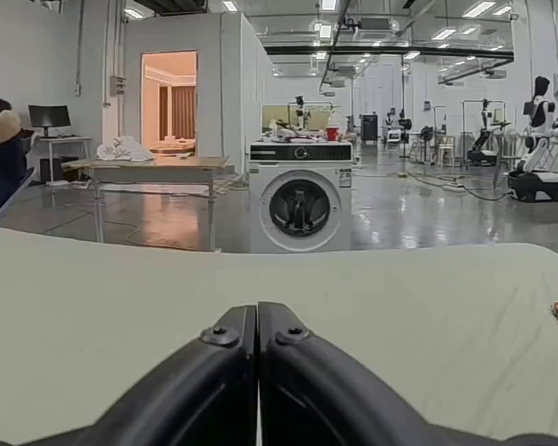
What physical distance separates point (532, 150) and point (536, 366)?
15.964ft

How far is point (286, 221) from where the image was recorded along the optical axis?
7.799ft

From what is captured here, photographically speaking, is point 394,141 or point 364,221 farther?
point 394,141

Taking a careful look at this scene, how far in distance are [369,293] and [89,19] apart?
23.981 ft

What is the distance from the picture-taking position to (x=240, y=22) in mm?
6602

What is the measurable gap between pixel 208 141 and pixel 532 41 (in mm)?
6299

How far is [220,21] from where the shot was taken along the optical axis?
6592mm

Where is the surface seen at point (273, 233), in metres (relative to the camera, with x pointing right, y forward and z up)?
(-0.032, 2.317, -0.060)

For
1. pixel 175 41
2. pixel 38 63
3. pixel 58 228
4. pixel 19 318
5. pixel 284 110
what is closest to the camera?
pixel 19 318

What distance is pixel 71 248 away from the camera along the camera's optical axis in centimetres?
113.0

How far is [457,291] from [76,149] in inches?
277.13

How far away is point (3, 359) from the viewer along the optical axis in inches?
21.30

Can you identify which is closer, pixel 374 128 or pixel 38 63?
pixel 38 63

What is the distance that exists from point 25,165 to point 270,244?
1.401 m

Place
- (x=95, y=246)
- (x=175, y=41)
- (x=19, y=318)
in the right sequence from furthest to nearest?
(x=175, y=41) > (x=95, y=246) > (x=19, y=318)

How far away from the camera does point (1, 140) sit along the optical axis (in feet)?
4.921

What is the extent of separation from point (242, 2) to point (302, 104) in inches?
118.51

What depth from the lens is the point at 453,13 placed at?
23.991 feet

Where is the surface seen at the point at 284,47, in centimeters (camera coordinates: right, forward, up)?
(13.6, 768.6, 366.5)

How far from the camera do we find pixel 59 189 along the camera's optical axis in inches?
221.97

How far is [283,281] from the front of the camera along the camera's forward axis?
97.7 cm

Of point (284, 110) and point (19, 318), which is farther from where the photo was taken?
point (284, 110)

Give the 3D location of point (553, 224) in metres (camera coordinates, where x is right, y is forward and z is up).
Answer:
(2.708, 3.340, -0.151)
